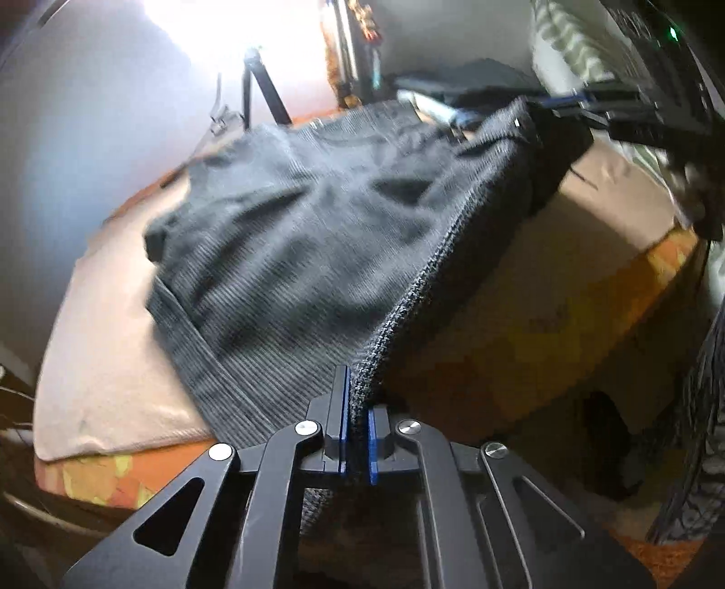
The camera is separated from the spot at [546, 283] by 17 centimeters.
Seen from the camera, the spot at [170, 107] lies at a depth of 38 centimeters.
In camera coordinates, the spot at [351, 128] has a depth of 35 centimeters.
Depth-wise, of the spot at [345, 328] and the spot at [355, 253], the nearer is the spot at [345, 328].
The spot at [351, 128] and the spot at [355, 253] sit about 28 centimeters from each other.
